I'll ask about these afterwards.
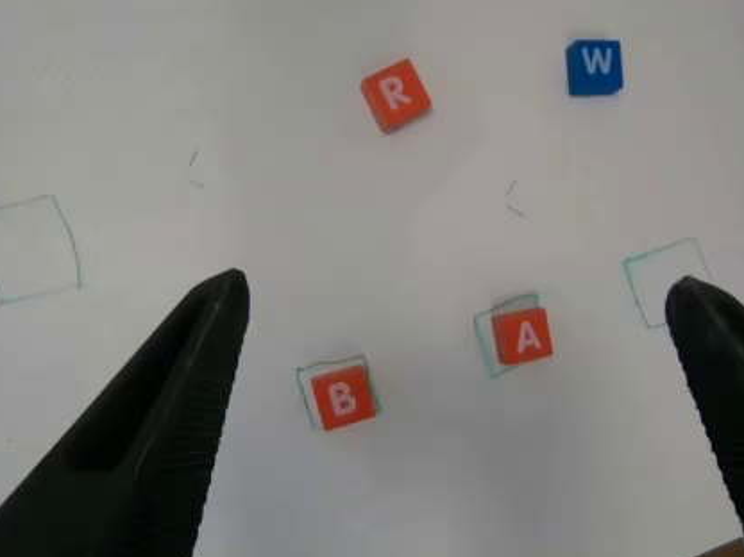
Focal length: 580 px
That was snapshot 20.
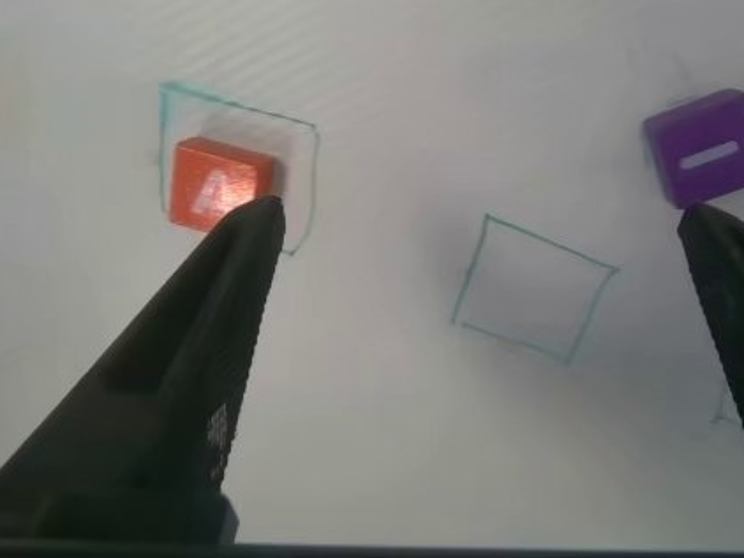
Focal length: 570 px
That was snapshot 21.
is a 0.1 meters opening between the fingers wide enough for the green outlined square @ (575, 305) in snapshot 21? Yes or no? yes
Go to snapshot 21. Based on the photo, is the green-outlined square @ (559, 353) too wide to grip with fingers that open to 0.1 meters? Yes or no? no
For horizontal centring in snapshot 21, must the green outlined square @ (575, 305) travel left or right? left
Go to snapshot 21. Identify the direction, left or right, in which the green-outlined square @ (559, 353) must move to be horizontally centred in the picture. left
